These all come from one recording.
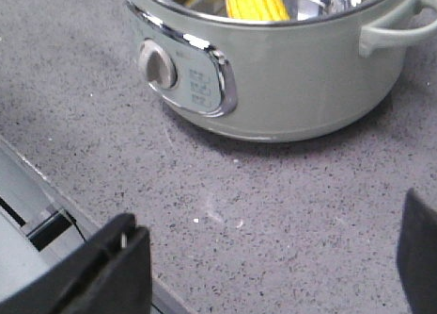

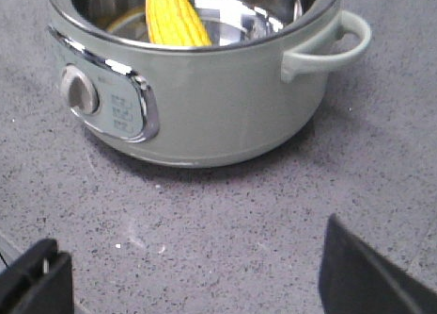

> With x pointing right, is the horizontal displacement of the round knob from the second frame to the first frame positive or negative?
positive
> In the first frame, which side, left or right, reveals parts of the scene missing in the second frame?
left
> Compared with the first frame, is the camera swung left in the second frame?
no
